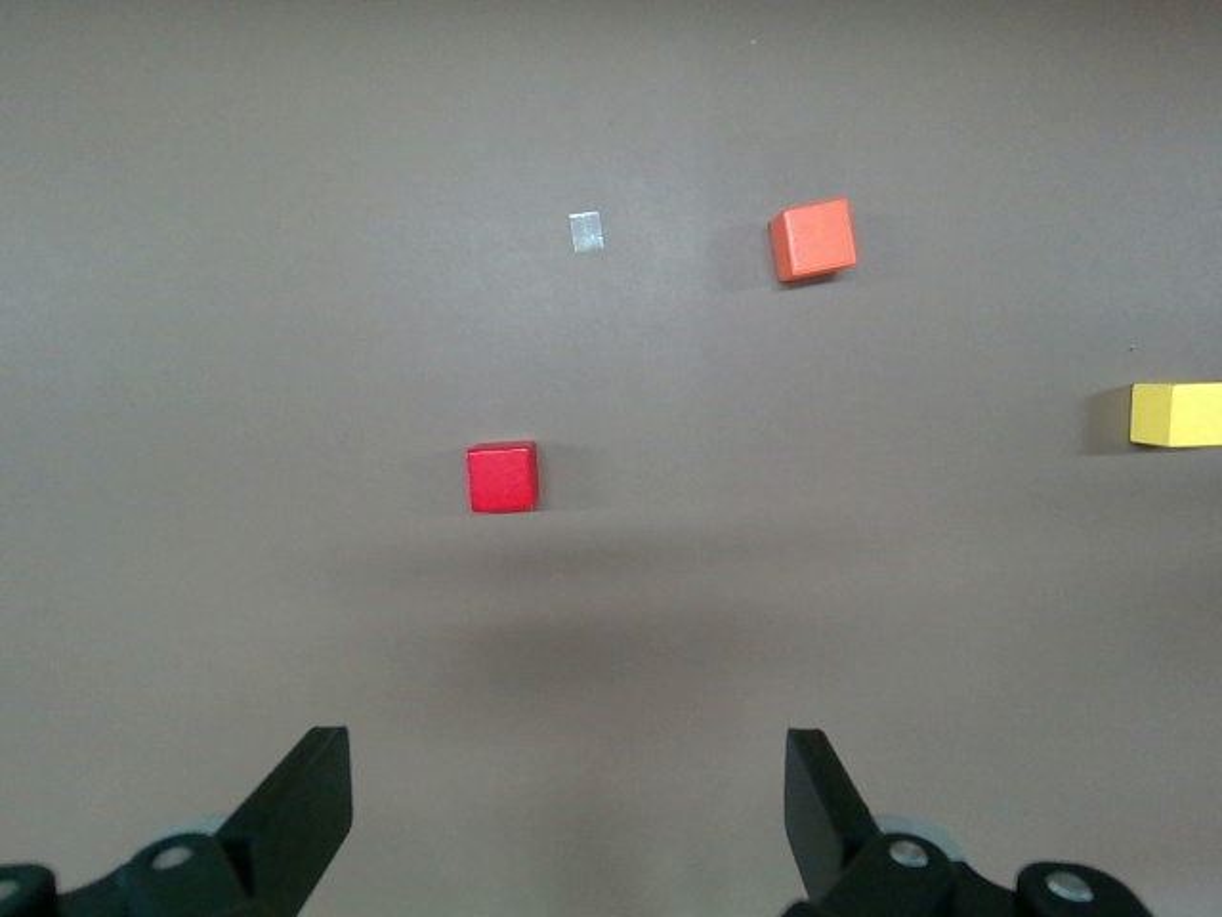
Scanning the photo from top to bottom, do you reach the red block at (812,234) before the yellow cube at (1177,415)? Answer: yes
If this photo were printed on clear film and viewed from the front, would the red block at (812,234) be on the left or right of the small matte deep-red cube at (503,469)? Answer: right
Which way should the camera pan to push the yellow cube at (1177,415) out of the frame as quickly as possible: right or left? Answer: left
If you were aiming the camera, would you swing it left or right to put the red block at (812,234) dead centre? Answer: right
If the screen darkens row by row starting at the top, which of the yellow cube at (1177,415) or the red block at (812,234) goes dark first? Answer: the red block
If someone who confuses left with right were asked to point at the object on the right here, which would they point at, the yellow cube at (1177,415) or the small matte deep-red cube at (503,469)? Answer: the small matte deep-red cube
